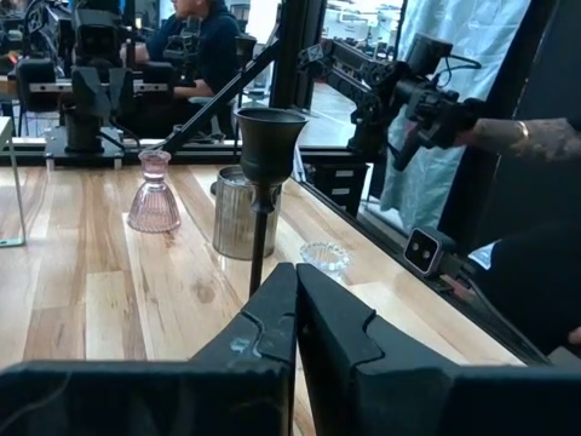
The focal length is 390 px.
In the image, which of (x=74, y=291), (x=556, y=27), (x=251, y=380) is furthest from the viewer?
(x=556, y=27)

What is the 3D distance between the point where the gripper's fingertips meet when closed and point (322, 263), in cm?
20.3

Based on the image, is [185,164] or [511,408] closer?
[511,408]

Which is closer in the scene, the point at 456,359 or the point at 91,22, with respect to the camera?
the point at 456,359

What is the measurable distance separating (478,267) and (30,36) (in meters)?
0.88

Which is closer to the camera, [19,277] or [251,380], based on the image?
[251,380]

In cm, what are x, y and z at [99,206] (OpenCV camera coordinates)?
(-27.2, -1.6, 53.8)

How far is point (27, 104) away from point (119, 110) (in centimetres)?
11.2

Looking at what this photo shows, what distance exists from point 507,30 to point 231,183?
1.16 m

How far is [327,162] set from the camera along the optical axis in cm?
86.8

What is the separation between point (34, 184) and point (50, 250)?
0.695 ft

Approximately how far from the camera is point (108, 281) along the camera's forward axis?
38.5cm

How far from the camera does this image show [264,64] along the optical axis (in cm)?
70.5

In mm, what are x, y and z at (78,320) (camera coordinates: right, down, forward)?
(-187, 90, 330)

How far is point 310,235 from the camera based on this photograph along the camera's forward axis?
0.55 meters

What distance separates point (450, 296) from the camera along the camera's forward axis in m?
0.46

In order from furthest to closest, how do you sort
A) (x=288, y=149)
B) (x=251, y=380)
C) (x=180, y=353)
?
(x=180, y=353)
(x=288, y=149)
(x=251, y=380)

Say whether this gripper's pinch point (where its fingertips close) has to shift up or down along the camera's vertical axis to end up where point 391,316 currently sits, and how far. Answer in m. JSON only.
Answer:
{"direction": "down", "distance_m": 0.080}

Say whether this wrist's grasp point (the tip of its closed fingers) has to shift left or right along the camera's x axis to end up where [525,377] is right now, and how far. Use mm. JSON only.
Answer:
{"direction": "right", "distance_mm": 19}

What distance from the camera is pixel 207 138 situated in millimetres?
827

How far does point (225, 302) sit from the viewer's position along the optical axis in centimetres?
38.6

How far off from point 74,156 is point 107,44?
9.45 inches

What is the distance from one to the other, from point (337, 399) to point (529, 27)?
137.4 cm

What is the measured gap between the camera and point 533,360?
1.260ft

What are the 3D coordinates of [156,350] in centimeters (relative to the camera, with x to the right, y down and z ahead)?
(-11.0, 10.9, 31.3)

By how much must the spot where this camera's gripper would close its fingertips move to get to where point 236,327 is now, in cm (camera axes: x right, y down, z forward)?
(-1.2, -0.1, -4.0)

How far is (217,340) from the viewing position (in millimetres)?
65
